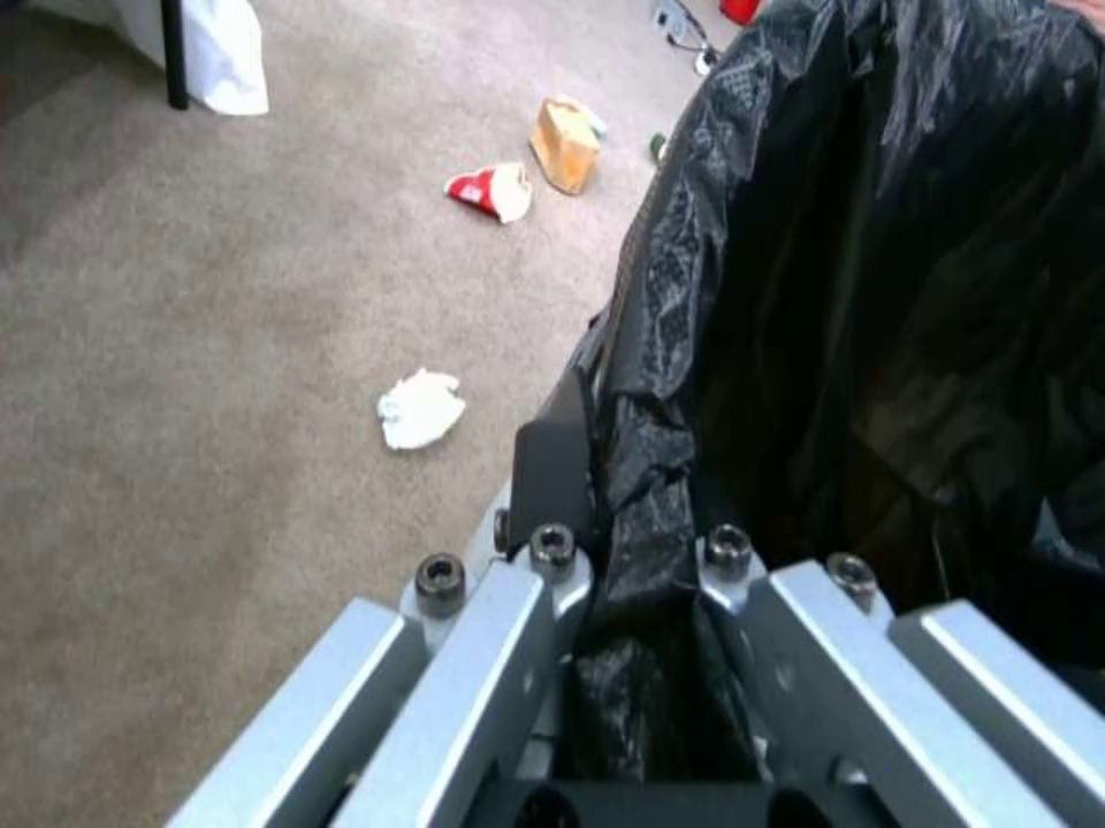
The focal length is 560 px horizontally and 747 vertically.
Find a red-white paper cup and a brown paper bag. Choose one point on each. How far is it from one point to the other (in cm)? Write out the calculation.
Red-white paper cup: pixel (492, 188), depth: about 95.8 cm
Brown paper bag: pixel (565, 144), depth: about 110.5 cm
Offset in the image plane: about 16.9 cm
Depth offset = 110.5 - 95.8 = 14.7 cm
Total distance = sqrt(offset in the image plane^2 + depth offset^2) = sqrt(16.9^2 + 14.7^2) = 22.4 cm
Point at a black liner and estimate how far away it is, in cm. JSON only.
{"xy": [876, 288], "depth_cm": 17.4}
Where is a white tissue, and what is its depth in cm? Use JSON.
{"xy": [420, 409], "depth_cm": 66.4}
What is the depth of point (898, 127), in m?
0.148
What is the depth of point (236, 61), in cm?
85.4
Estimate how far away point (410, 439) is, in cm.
64.1
